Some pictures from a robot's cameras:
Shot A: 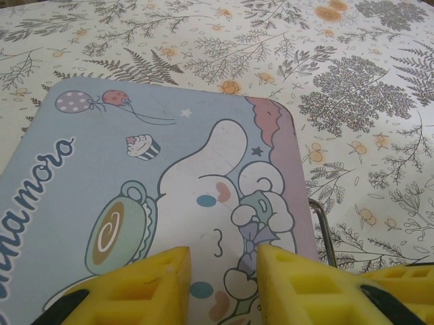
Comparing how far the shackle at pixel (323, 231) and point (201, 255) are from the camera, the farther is the shackle at pixel (323, 231).
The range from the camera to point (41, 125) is 113 millimeters.
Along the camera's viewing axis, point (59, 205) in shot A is 100 millimeters out.
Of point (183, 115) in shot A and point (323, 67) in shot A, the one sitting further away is point (323, 67) in shot A.
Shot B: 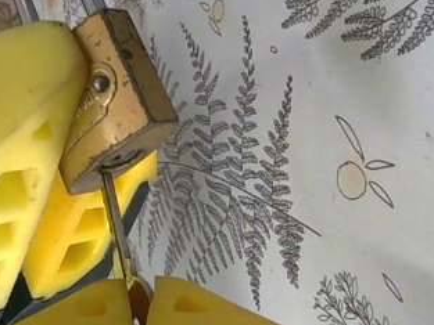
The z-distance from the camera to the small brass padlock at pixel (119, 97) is 96 millimeters.
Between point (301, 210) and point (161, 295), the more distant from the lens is point (301, 210).
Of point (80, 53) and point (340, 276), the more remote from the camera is point (340, 276).
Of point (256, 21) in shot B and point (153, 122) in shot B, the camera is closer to point (153, 122) in shot B.
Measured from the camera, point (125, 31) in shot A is 293 millimeters away.
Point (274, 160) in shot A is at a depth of 119 millimeters.
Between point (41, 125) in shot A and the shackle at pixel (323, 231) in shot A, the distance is 180 millimeters.
